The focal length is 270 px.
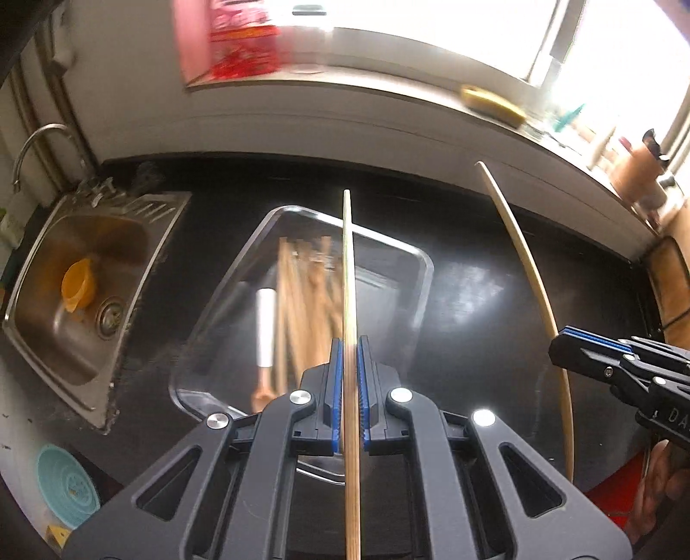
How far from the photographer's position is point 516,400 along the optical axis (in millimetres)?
273

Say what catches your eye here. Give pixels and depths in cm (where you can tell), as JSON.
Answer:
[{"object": "clear tray", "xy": [424, 275]}, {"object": "white-handled spoon", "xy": [265, 327], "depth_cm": 28.1}, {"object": "sink", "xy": [39, 267]}, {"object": "chopstick", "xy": [351, 275], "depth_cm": 14.7}]

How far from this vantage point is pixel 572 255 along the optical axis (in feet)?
1.40

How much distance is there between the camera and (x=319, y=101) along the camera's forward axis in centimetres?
30.5

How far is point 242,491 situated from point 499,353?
0.36 metres

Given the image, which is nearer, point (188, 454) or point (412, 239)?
point (188, 454)

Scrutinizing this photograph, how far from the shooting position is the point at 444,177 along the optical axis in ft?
1.29

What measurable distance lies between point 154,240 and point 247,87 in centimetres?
26.6

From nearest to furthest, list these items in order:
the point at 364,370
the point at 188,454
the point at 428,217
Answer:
the point at 188,454, the point at 364,370, the point at 428,217

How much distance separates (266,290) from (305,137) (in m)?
0.24

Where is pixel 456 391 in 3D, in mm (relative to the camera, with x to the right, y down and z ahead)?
(133, 136, 277)

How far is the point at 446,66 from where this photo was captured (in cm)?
28.7

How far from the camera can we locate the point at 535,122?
28.8 centimetres

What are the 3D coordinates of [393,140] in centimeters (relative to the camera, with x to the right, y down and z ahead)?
(7.1, -20.4, 34.9)

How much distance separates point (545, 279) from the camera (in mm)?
380

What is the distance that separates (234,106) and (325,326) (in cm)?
34.6

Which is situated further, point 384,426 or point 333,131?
point 333,131

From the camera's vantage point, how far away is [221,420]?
0.211 feet
